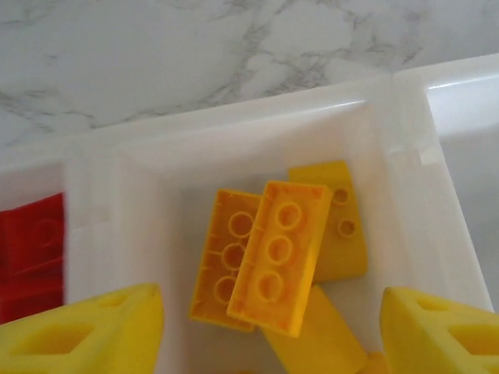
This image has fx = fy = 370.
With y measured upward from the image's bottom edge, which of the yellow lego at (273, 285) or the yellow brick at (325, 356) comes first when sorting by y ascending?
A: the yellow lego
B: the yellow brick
B: the yellow brick

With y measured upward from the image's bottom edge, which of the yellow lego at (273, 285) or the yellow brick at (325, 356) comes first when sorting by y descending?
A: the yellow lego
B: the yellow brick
A: the yellow lego

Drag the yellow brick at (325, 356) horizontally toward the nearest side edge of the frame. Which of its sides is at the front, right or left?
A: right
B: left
A: right

